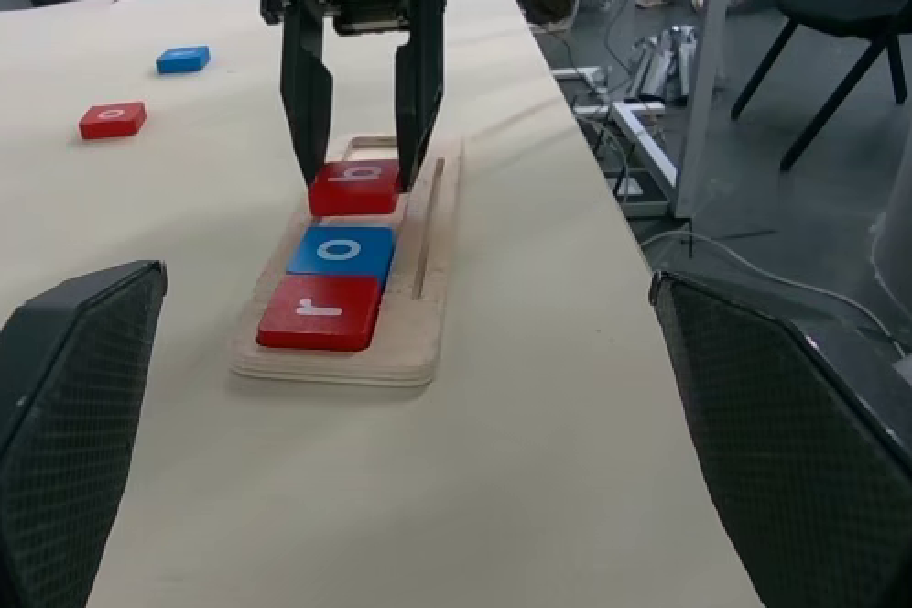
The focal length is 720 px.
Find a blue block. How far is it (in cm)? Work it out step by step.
Pixel: (332, 249)
Edge pixels: (300, 245), (391, 258)
Apparent size = √((391 − 300)² + (258 − 245)²) = 92 px
Physical size ≈ 3.0 cm
Distance from the camera = focal length × physical size / apparent size = 720 × 3.0 / 92 = 23.5 cm
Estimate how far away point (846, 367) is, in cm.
6.6
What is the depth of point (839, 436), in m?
0.063
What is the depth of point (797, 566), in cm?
6.9
